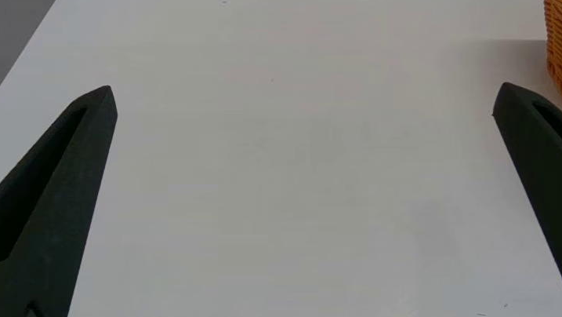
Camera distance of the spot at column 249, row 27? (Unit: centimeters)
Roughly 47.4 cm from the viewpoint.
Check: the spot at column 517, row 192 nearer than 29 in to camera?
Yes.
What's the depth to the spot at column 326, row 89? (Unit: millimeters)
The spot at column 326, row 89 sits about 417 mm away.
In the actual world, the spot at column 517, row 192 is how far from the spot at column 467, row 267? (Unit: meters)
Just about 0.076 m.
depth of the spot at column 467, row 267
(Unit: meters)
Somewhere near 0.309 m.
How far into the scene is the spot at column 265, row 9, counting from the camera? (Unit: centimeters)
Close to 49.6 cm.
